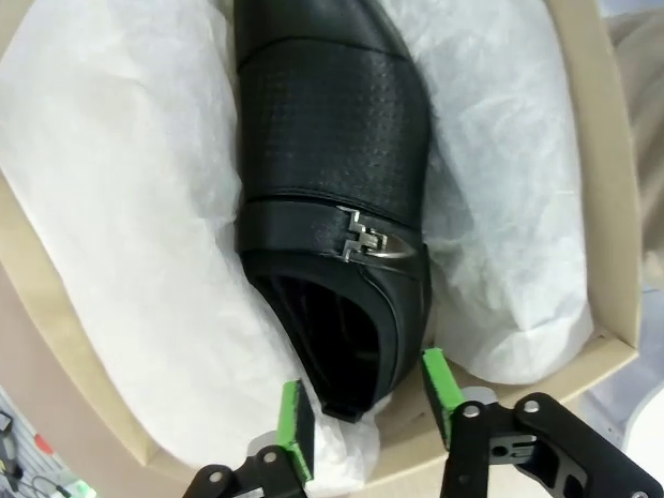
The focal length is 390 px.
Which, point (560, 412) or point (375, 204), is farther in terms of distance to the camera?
point (375, 204)

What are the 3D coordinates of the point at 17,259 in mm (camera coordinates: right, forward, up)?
(-243, 230, -4)

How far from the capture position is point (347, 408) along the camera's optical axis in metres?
0.188

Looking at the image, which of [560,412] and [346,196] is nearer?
[560,412]

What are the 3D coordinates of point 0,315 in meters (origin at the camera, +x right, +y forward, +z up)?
(-0.346, 0.293, -0.063)

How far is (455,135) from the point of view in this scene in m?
0.180

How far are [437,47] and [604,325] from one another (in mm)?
222

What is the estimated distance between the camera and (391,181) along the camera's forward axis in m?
0.164

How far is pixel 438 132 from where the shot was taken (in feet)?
0.598

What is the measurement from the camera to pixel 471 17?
158 mm

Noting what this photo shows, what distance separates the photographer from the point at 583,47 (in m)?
0.153

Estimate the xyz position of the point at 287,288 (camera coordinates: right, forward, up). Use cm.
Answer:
(-2.0, 17.2, -1.8)

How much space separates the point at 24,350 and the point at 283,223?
0.359 meters

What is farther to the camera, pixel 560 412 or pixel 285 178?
pixel 285 178

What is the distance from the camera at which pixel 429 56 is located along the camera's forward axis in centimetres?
16.7

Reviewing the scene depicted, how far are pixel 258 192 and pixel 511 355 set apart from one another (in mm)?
162

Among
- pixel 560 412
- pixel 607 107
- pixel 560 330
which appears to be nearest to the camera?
pixel 560 412

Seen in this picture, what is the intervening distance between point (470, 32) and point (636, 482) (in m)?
0.189

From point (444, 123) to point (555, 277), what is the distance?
10.3cm

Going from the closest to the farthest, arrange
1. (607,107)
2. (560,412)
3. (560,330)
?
(560,412) < (607,107) < (560,330)

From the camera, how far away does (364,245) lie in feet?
0.532

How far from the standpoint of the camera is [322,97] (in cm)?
15.7

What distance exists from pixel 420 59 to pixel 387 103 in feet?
0.115
